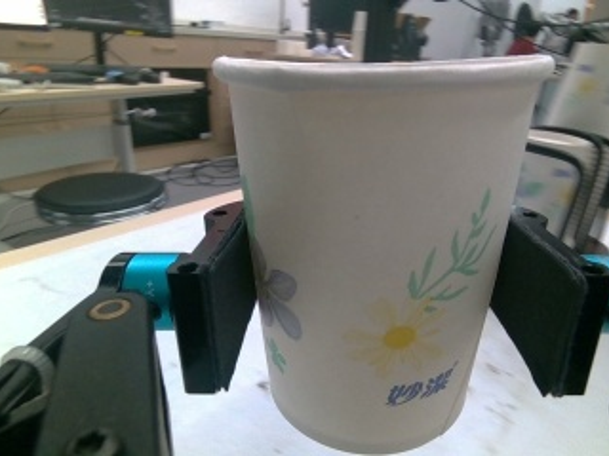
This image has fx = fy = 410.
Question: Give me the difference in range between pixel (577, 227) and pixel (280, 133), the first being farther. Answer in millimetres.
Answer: The gap is 239 mm.

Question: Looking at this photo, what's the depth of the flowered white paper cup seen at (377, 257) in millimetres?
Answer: It's about 66 mm away.

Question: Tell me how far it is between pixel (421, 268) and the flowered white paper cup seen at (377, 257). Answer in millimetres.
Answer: Approximately 8 mm.

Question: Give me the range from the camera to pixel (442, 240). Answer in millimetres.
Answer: I'd estimate 66 mm.

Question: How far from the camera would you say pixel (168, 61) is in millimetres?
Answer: It's roughly 2428 mm from the lens.

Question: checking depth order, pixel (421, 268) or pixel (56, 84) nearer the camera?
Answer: Pretty sure it's pixel (421, 268).

